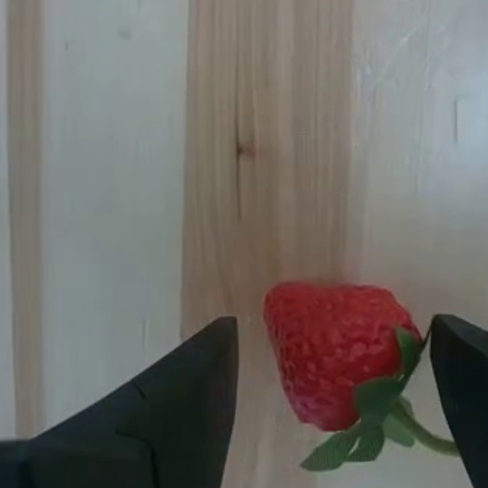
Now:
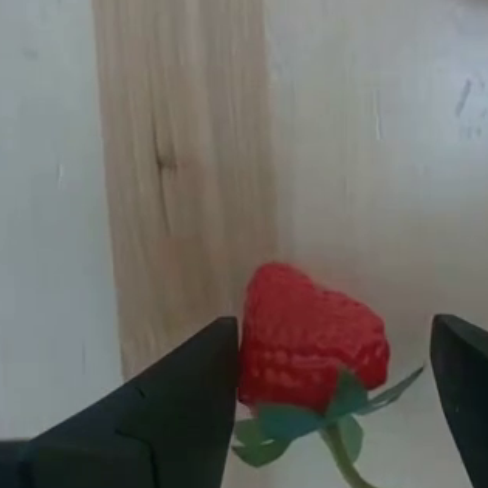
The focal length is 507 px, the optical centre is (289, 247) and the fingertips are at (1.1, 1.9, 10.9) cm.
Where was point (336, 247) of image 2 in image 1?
[402, 246]
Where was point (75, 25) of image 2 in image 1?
[170, 11]
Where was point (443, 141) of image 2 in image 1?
out of view
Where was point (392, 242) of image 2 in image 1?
[456, 246]
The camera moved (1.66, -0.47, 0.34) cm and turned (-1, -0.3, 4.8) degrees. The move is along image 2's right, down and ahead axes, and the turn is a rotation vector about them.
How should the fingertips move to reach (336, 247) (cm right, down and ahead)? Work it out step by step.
Same point in image 1: (402, 246)
Lens distortion: small
Corrected for the turn = (402, 246) rotated by (1, 0.3, -4.8) degrees = (404, 228)
Parallax in x = 404 - 336 = 68 px
Pixels from centre = 404 - 289 = 115 px
Depth = (focal length * move right - pixels from centre * move ahead) / parallax = (507 * 1.66 - 115 * 0.34) / 68 = (841.62 - 39.1) / 68 = 802.52 / 68 = 11.8 cm
Right of the camera = (x - centre x) * depth / focal length = (336 - 289) * 11.8 / 507 = 1.1 cm
Down from the camera = (y - centre y) * depth / focal length = (247 - 247) * 11.8 / 507 = 0.0 cm
Offset = (right, down, depth) - fingertips = (1.1, 0.0, 11.8) - (1.1, 1.9, 10.9) = (0.0, -1.9, 0.9) cm
Would the fingertips close on that exact spot? maybe
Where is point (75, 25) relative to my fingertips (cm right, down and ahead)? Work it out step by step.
Same point in image 1: (170, 11)
Lens distortion: small
Corrected for the turn = (170, 11) rotated by (1, 0.3, -4.8) degrees = (152, 11)
Parallax in x = 152 - 75 = 77 px
Pixels from centre = 152 - 289 = -137 px
Depth = (focal length * move right - pixels from centre * move ahead) / parallax = (507 * 1.66 - (-137) * 0.34) / 77 = (841.62 - (-46.58)) / 77 = 888.2 / 77 = 11.5 cm
Right of the camera = (x - centre x) * depth / focal length = (75 - 289) * 11.5 / 507 = -4.9 cm
Down from the camera = (y - centre y) * depth / focal length = (25 - 247) * 11.5 / 507 = -5.0 cm
Offset = (right, down, depth) - fingertips = (-4.9, -5.0, 11.5) - (1.1, 1.9, 10.9) = (-6.0, -6.9, 0.6) cm
Would the fingertips close on that exact spot? no
